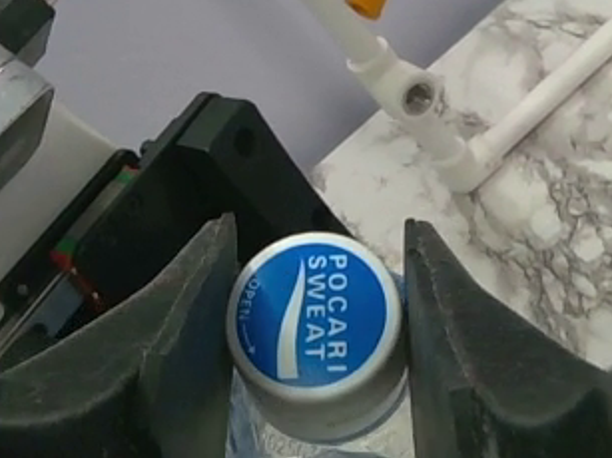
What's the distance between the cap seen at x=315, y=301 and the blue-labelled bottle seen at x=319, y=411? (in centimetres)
Around 1.7 cm.

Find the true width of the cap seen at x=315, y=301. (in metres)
Close to 0.028 m.

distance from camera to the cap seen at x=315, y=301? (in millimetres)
It's roughly 124 mm from the lens.

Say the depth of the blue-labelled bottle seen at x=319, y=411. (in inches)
Roughly 4.7 in from the viewpoint.

